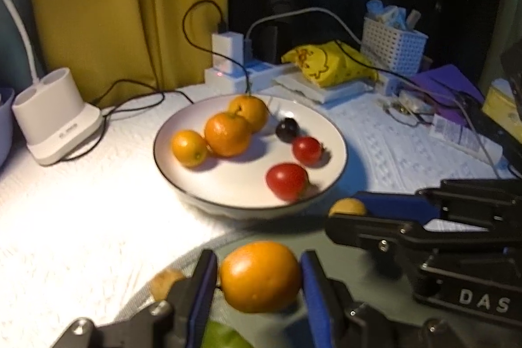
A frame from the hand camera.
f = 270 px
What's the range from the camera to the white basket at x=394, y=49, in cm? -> 37.3 cm, roughly.
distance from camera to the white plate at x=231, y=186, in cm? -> It's about 22.9 cm away.
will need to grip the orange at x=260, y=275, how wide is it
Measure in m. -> Looks like 0.035 m.
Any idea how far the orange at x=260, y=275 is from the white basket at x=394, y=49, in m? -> Best guess: 0.455 m.
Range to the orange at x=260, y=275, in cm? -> 10.3 cm, roughly.
